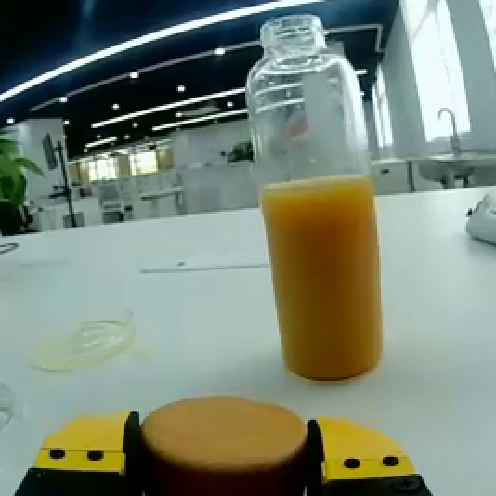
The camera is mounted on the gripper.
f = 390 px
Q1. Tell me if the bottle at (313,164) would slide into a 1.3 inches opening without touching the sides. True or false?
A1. false

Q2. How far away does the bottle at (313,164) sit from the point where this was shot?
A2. 8 inches

